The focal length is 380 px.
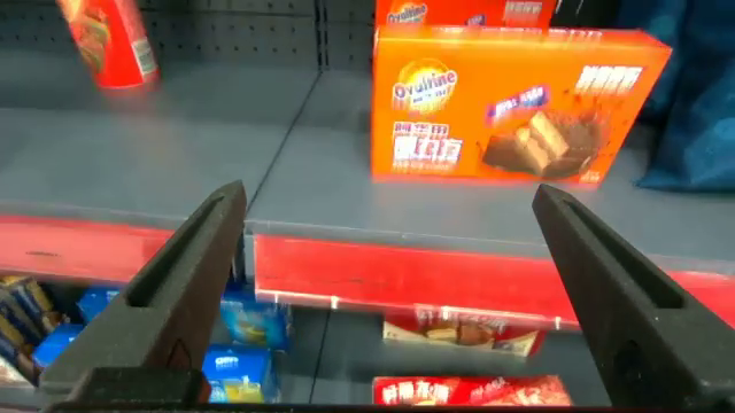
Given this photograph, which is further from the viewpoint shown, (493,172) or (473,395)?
(473,395)

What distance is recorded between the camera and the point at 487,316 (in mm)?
238

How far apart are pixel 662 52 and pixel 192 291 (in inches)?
10.70

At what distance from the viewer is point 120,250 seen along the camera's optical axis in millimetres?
250

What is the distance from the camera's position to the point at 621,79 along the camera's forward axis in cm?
22.7

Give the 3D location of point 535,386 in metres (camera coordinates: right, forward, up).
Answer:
(0.207, 0.456, -0.221)

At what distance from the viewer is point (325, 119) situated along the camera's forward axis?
353 mm

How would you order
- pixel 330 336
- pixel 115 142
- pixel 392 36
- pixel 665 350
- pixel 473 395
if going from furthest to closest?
pixel 330 336 → pixel 473 395 → pixel 115 142 → pixel 392 36 → pixel 665 350

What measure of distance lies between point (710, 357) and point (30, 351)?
0.75m

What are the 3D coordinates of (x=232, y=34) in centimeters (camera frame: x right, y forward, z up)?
(-16.2, 45.0, 20.6)

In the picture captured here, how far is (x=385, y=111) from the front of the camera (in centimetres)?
25.2

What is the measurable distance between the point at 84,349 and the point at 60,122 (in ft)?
1.22

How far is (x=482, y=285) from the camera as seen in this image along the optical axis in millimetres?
235

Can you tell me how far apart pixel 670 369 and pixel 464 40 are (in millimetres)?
201

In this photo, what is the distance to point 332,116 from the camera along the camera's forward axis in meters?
0.36

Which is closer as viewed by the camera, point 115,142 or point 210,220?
point 210,220

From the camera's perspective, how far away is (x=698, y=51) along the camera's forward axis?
11.59 inches

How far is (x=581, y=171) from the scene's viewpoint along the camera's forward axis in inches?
10.69

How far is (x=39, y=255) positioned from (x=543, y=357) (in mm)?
655

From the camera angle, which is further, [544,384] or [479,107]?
[544,384]

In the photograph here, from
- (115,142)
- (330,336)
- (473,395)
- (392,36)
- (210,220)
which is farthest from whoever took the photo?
(330,336)

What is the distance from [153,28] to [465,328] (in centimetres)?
59.9

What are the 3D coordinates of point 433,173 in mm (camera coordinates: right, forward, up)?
(50, 279, 24)
